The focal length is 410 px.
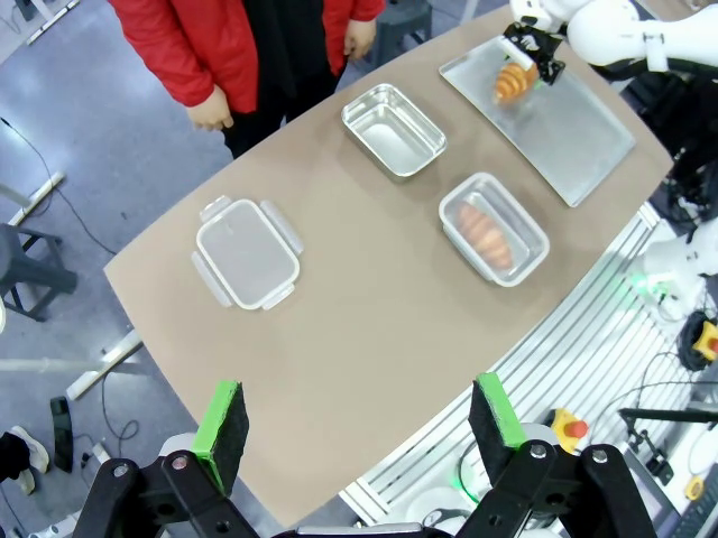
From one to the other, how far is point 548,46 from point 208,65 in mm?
624

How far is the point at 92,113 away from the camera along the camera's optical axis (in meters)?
1.738

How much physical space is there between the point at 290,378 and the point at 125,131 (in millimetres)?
1733

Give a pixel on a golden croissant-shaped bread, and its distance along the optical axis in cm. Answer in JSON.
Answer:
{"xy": [513, 81], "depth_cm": 75.8}

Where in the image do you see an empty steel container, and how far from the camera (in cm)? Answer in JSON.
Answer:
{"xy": [392, 128], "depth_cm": 76.3}

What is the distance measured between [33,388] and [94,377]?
42.9 centimetres

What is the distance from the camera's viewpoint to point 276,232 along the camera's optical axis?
0.706 m

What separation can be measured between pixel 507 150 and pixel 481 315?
0.342 m

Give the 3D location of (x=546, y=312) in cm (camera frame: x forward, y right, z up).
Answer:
(69.6, 34.7, -6.8)

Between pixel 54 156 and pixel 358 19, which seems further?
pixel 54 156

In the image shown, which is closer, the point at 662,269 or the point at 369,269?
the point at 369,269

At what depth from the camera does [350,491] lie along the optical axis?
0.752m

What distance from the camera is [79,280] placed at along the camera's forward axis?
1.551 meters

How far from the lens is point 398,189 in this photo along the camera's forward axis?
737 millimetres

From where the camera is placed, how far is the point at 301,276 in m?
0.698

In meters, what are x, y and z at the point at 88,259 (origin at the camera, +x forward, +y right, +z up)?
(1.573, -1.233, 0.071)

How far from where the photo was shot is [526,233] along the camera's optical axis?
69.1 centimetres

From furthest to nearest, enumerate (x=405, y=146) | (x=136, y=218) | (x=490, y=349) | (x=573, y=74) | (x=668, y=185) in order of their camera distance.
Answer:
1. (x=668, y=185)
2. (x=136, y=218)
3. (x=573, y=74)
4. (x=405, y=146)
5. (x=490, y=349)

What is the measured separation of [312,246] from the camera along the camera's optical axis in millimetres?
710
